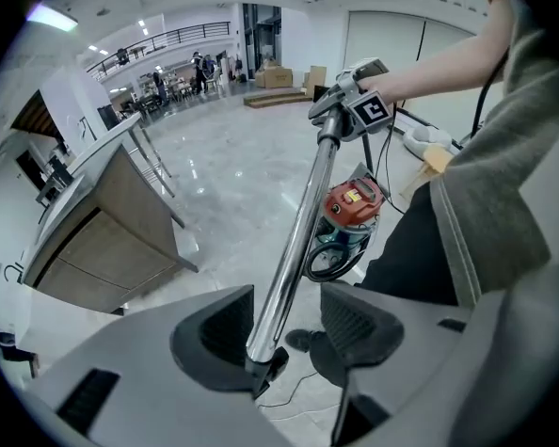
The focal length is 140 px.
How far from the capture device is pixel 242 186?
48.60 inches

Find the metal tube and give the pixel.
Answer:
(305,223)

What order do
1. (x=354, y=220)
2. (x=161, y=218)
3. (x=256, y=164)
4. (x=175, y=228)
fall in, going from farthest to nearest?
1. (x=256, y=164)
2. (x=175, y=228)
3. (x=161, y=218)
4. (x=354, y=220)

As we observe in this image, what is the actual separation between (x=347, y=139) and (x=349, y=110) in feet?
0.226

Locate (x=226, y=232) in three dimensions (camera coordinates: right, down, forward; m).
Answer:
(-0.380, 0.069, 0.987)

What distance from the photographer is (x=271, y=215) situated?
1.053 m

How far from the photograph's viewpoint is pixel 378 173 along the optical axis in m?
1.322

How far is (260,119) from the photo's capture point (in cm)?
221.7

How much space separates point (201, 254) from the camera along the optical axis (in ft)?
2.957

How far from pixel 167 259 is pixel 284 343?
73.2 cm

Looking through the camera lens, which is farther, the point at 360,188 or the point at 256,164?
the point at 256,164

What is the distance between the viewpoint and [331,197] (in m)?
0.620

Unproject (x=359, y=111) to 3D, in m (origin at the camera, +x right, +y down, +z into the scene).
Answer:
(0.127, -0.179, 0.171)

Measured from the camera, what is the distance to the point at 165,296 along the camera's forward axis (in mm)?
737

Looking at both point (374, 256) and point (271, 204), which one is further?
point (271, 204)

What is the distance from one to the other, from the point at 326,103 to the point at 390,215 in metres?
1.170

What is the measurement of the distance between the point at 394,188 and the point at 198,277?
6.155 ft

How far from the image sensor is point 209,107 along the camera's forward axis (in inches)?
100.65
